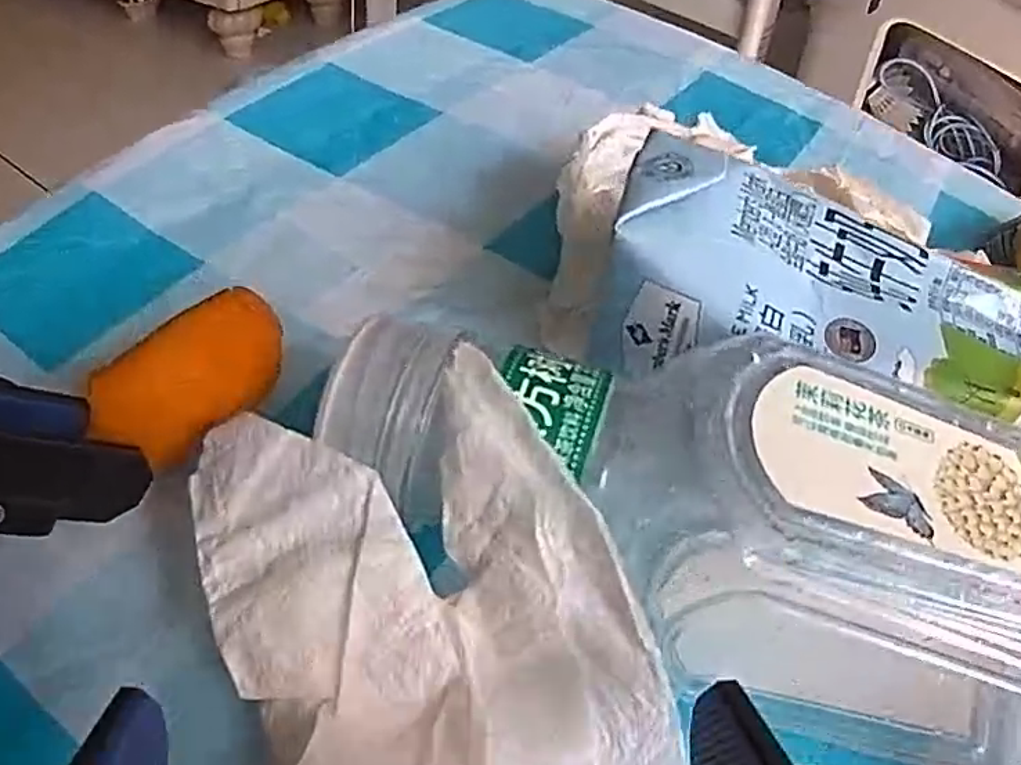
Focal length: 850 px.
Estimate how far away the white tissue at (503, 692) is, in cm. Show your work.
Physical size ≈ 6.1 cm
Endpoints: (269, 736), (661, 664)
Size in the image = √((661 − 269)² + (736 − 664)²) = 399 px
Depth = focal length × physical size / size in the image = 850 × 6.1 / 399 = 13.0 cm
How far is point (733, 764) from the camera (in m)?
0.10
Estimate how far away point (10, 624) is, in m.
0.16
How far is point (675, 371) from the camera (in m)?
0.14
